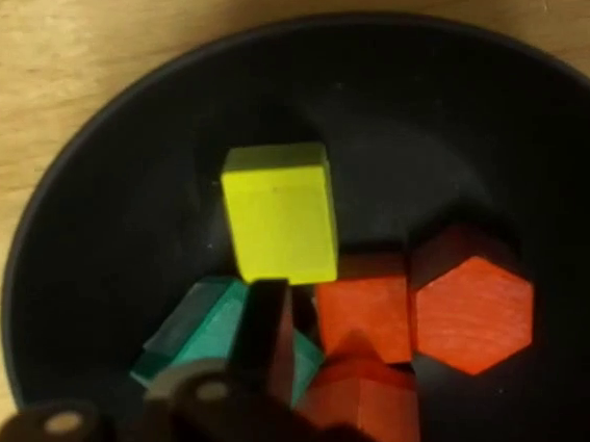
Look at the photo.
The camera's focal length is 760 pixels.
In a horizontally flipped copy of this photo, which side would the red hexagonal block at (472, 295) be on compared with the yellow block at (274, 176), right or left?
Answer: left
If I want a cropped picture showing the red hexagonal block at (472, 295) without the yellow block at (274, 176), should I cut from the right or left side?
Answer: left
Because of the bowl at (478, 136), which side of the frame is the risky lane, left or right?
Answer: right
